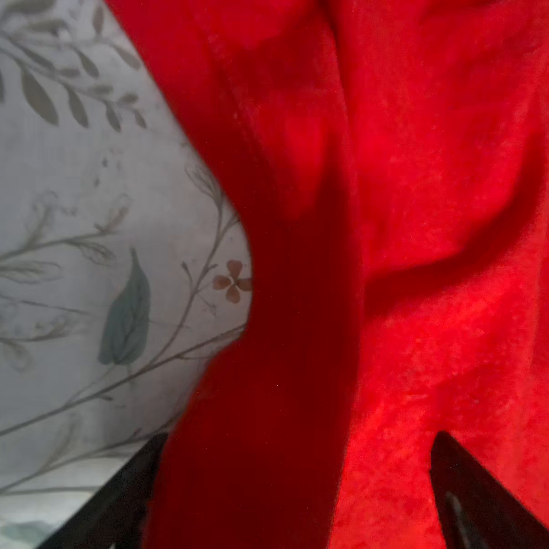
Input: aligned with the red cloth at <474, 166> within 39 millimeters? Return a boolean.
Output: False
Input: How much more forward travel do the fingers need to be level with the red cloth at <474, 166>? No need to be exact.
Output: 5 centimeters.
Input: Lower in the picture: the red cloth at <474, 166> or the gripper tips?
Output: The gripper tips.
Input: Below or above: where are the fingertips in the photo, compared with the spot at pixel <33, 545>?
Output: Above.
